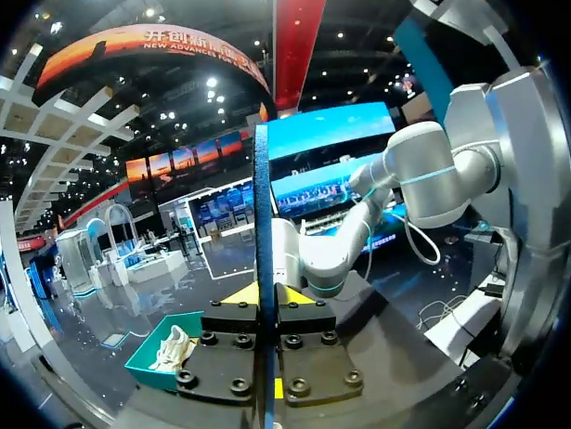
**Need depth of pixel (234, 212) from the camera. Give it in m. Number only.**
6.05

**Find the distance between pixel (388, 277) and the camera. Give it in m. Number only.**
2.01

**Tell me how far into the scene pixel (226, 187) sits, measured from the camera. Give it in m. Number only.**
6.01

